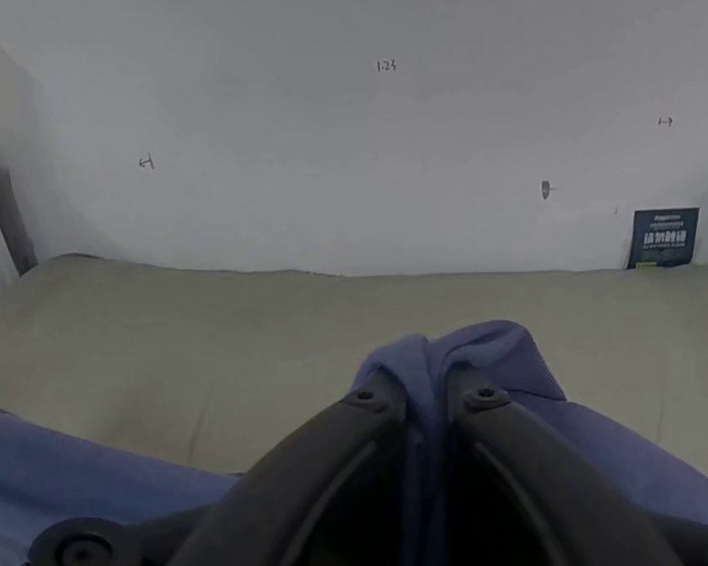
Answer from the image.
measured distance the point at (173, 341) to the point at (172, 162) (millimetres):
448
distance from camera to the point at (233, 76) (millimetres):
948
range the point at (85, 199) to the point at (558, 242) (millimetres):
1289
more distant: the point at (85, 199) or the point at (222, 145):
point at (85, 199)
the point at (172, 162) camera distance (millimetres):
1100
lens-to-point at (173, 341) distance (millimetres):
938
